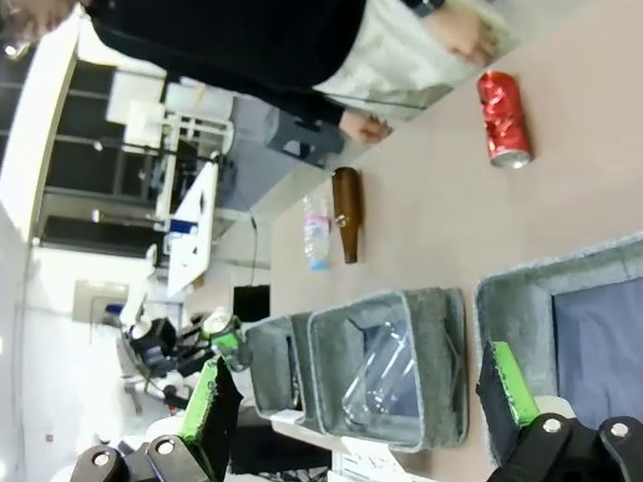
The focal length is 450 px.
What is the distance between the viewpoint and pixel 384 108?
2.984ft

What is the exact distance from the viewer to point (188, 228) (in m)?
2.28

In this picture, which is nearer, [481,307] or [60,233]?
[481,307]

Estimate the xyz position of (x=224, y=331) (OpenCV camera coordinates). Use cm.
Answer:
(-15.5, 14.4, 70.3)

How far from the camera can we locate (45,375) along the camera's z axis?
4677 millimetres

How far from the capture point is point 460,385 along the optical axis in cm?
57.0

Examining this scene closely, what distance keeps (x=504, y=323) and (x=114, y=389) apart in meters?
0.65

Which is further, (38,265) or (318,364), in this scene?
(38,265)

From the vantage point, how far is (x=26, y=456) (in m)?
4.21

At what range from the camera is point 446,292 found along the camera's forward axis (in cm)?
61.9

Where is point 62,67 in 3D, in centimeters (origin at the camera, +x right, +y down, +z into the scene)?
(-380.3, -254.3, 556.4)

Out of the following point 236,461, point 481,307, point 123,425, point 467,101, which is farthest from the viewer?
point 236,461

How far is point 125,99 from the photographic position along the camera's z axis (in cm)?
601.4

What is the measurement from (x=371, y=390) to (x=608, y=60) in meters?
0.63

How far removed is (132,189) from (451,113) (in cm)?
602.7

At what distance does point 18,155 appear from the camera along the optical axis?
4.98 meters

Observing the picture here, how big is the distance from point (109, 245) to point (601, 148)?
19.892 ft

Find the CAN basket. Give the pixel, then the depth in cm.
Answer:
(604,270), 39.8 cm
